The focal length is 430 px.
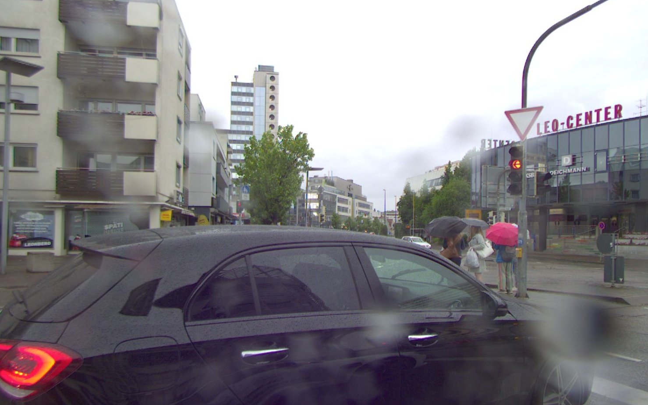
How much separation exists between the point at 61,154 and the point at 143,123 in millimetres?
4391

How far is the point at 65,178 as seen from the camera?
68.9 feet

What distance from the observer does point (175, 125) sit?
26.6 m

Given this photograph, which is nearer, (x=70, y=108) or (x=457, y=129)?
(x=457, y=129)

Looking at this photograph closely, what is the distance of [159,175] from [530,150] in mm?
18140

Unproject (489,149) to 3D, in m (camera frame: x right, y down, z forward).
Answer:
(3.93, -1.21, 10.47)

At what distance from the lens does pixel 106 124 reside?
75.4ft

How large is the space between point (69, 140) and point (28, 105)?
607 cm

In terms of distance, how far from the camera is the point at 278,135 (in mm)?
32583

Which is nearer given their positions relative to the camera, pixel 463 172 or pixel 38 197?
pixel 38 197

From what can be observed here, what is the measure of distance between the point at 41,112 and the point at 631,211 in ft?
140

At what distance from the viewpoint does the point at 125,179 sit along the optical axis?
21357 millimetres

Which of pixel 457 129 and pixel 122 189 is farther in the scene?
pixel 122 189

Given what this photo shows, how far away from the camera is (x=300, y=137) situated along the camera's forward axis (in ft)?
105

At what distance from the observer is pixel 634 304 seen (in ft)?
29.7

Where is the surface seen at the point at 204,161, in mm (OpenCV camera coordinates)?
(-8963, -2957, 32117)

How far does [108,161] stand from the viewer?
75.9 ft

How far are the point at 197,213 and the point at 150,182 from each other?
863 centimetres

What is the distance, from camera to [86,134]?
21.8 meters

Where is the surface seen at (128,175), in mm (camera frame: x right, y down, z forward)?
(-9789, -1263, 21366)

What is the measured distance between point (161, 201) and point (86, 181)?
3.66 metres

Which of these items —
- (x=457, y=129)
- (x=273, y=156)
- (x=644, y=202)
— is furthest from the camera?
(x=644, y=202)

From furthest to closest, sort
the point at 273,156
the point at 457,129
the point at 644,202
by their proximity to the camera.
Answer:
the point at 644,202 → the point at 273,156 → the point at 457,129
